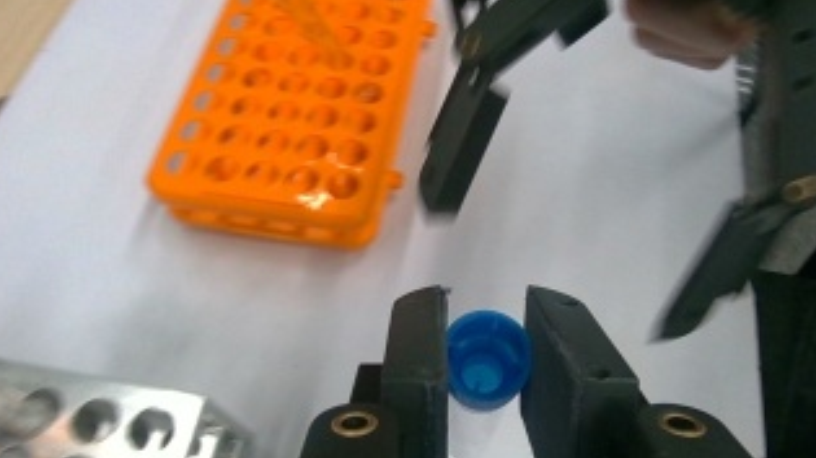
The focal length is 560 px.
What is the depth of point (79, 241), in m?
0.335
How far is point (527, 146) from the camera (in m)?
0.376
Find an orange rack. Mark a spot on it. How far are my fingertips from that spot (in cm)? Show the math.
Where the fingertips would meet: pixel (483, 330), depth ~ 11.2 cm
Orange rack: pixel (270, 169), depth ~ 30.7 cm
Forward = object depth - fingertip depth = 30.7 - 11.2 = 19.5 cm
Right of the fingertips ~ -9.8 cm
Down from the fingertips ~ -7.7 cm
Distance = sqrt(forward**2 + right**2 + down**2) = sqrt(19.5**2 + (-9.8)**2 + (-7.7)**2) = 23.1 cm
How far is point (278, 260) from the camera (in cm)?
33.5
